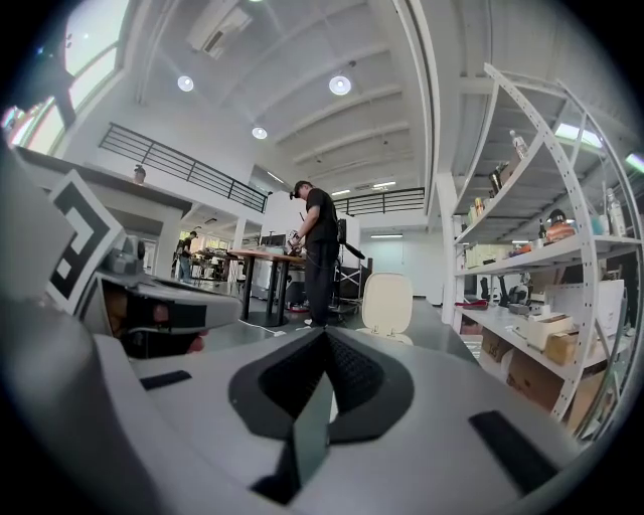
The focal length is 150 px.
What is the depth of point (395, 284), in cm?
54.3
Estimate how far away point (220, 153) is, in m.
4.298
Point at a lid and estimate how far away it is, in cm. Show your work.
Location: (388, 305)
Endpoints: (362, 303), (412, 303)
Size in the image = 412 - 362 = 50 px
Physical size ≈ 18.7 cm
Distance = focal length × physical size / size in the image = 150 × 18.7 / 50 = 56.1 cm
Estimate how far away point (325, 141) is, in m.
5.115
